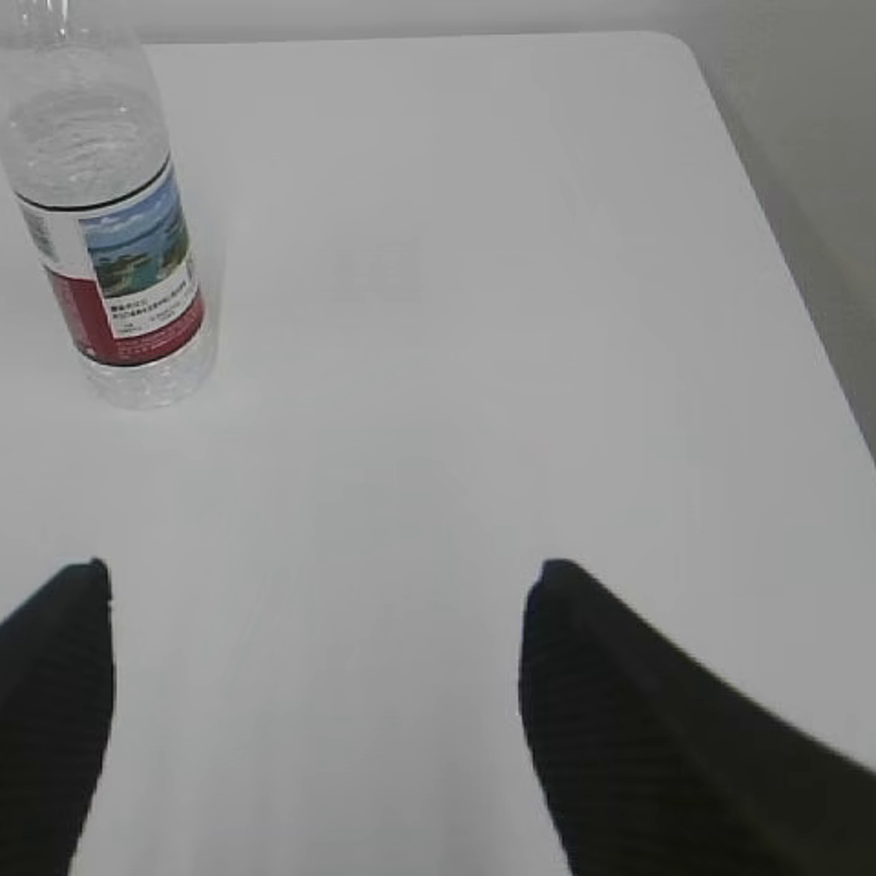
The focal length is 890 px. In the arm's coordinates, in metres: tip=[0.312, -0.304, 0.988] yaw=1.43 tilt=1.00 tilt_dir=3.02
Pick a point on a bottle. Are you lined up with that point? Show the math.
Bottle: at (73, 110)
Where the gripper would land if lowered straight down: (319, 834)
Gap right in the image ≈ -0.082 m
Gap up in the image ≈ 0.217 m
Image right, in the arm's axes = (cos(yaw), sin(yaw)) = (cos(1.43), sin(1.43)) = (0.140, 0.990)
Image up, in the arm's axes = (-sin(yaw), cos(yaw)) = (-0.990, 0.140)
Move = gap right × image right + gap up × image up = -0.082 × (0.140, 0.990) + 0.217 × (-0.990, 0.140) = (-0.226, -0.051) m
New position = tip + move = (0.312, -0.304) + (-0.226, -0.051) = (0.086, -0.355) m
Length of the move = √((-0.226)² + (-0.051)²) = 0.232 m
Lined up (within 0.02 m)? 0.232 ≥ 0.02, so no
